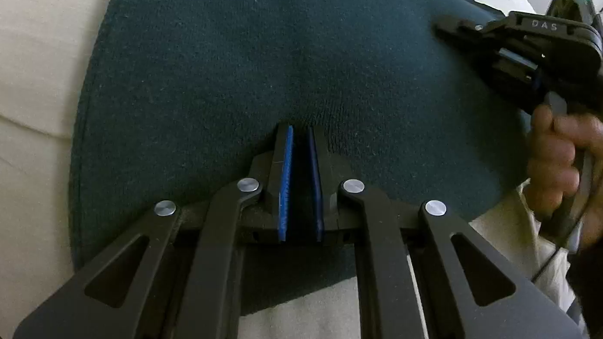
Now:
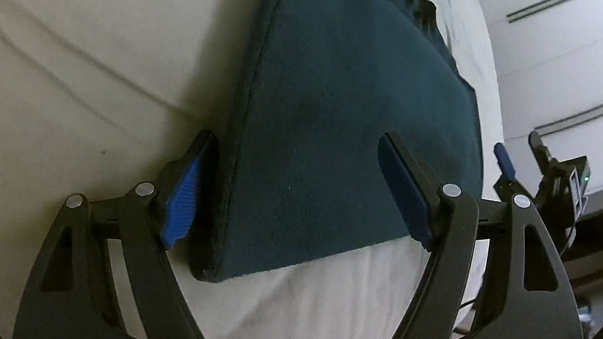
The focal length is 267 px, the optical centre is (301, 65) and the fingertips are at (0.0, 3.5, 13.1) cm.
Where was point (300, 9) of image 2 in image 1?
out of view
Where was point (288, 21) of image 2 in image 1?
[138, 11]
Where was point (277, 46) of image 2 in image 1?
[120, 40]
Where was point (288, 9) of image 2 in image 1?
[137, 0]
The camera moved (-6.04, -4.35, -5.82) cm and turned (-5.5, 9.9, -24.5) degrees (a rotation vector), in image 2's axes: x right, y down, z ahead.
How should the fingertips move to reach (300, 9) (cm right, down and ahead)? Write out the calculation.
Same point in image 1: out of view, so can't triangulate
Estimated depth ≈ 15.5 cm
Right of the camera = (x - centre x) · depth / focal length = (300 - 301) · 15.5 / 267 = -0.1 cm
Down from the camera = (y - centre y) · depth / focal length = (9 - 65) · 15.5 / 267 = -3.3 cm
From the fingertips = (right, down, depth) - fingertips = (-0.1, -3.3, 15.5) - (0.0, 3.5, 13.1) = (-0.1, -6.8, 2.4) cm
Is that point where the fingertips would close? no
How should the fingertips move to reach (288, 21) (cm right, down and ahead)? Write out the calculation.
Same point in image 1: (138, 11)
Lens distortion: too large to triangulate
Estimated depth ≈ 14.6 cm
Right of the camera = (x - centre x) · depth / focal length = (288 - 301) · 14.6 / 267 = -0.7 cm
Down from the camera = (y - centre y) · depth / focal length = (21 - 65) · 14.6 / 267 = -2.4 cm
From the fingertips = (right, down, depth) - fingertips = (-0.7, -2.4, 14.6) - (0.0, 3.5, 13.1) = (-0.7, -5.9, 1.5) cm
Is that point where the fingertips would close? no
